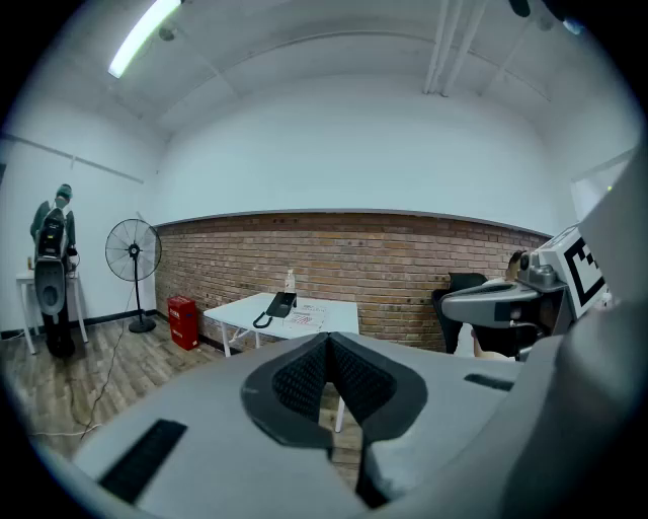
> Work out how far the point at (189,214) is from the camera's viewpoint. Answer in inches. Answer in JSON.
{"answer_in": 52.8}
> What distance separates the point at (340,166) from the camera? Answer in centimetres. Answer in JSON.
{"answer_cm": 103.5}
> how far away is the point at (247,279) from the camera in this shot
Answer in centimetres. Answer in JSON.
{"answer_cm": 131.9}
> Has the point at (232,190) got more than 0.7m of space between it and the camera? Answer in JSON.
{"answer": true}
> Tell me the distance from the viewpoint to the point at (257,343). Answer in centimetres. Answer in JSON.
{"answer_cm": 116.5}
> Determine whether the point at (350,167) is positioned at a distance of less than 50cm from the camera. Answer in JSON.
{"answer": false}
